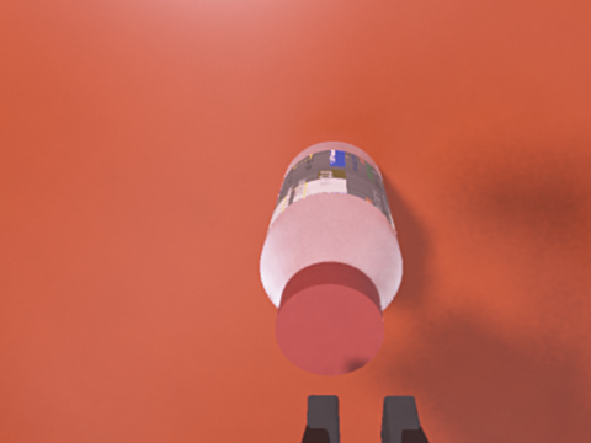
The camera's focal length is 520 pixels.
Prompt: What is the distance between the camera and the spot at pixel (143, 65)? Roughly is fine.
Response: It's 9 in away.

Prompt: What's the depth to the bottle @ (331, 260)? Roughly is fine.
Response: Roughly 6 in from the viewpoint.

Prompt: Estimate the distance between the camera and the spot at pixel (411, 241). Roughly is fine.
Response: Close to 10 in.

